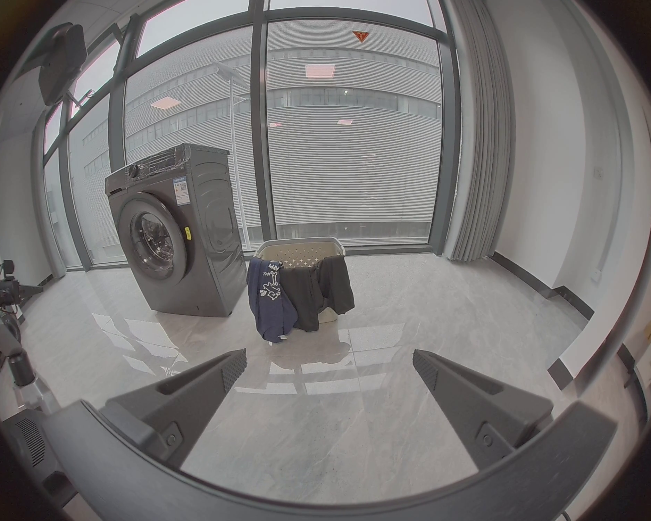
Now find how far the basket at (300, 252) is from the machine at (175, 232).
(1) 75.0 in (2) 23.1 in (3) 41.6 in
(2) 23.1 in
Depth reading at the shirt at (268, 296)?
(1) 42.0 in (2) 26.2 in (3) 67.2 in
(2) 26.2 in
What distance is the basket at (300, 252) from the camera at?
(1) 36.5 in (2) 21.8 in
(1) 36.5 in
